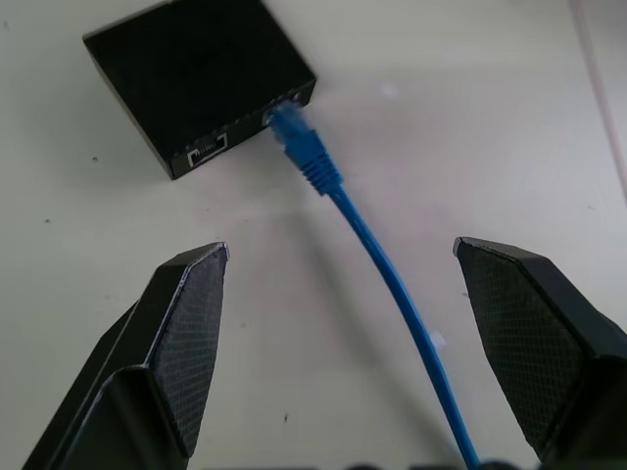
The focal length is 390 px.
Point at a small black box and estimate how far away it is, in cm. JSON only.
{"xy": [197, 69], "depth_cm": 12.2}
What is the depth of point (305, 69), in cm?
12.9
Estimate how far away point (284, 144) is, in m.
0.126
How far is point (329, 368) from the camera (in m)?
0.121
